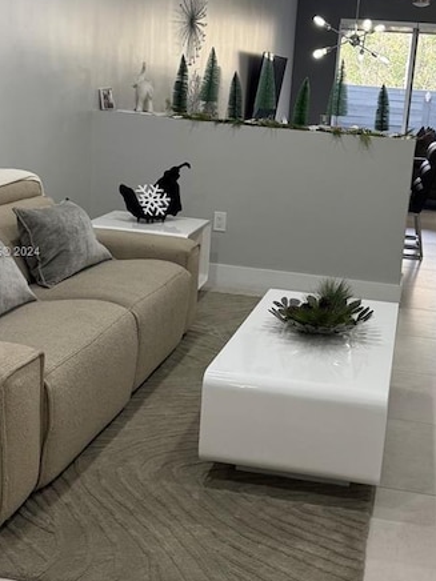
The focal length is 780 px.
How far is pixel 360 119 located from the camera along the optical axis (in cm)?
1251

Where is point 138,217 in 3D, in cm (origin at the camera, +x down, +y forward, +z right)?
(-43, 461, -46)

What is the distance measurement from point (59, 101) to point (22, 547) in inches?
118

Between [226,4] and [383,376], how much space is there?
6253 mm

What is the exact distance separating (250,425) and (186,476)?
1.08ft

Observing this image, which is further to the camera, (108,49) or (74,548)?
(108,49)

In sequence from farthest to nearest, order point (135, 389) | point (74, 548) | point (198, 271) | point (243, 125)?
point (243, 125), point (198, 271), point (135, 389), point (74, 548)

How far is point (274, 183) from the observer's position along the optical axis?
5.07 meters

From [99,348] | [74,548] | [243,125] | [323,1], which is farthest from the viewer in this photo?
[323,1]

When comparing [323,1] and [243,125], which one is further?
[323,1]

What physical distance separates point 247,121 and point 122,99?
104cm

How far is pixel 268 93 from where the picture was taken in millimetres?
6505

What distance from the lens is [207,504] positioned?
257 cm

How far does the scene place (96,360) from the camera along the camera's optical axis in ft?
9.15

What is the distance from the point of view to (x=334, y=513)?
100 inches

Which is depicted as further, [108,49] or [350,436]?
[108,49]

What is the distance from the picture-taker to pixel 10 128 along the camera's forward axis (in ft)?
13.7

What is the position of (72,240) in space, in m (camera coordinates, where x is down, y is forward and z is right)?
(-0.23, 3.67, -0.66)

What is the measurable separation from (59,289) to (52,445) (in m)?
1.04

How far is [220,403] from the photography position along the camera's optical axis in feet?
8.49

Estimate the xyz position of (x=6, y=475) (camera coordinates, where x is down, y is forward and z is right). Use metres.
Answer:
(0.52, 2.29, -0.59)

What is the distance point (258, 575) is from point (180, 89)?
4.20 m

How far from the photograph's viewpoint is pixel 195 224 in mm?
4689
